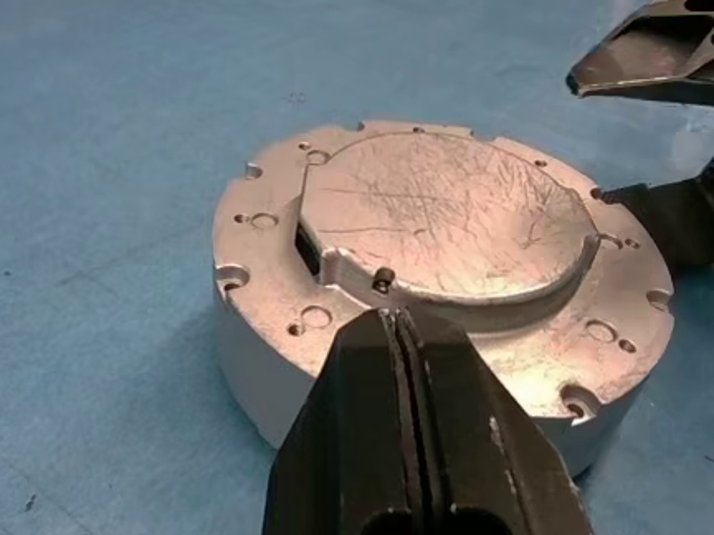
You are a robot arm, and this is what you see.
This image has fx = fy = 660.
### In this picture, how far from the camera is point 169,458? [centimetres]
13.4

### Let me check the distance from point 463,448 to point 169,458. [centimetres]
8.7

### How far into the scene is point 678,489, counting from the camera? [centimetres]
14.5

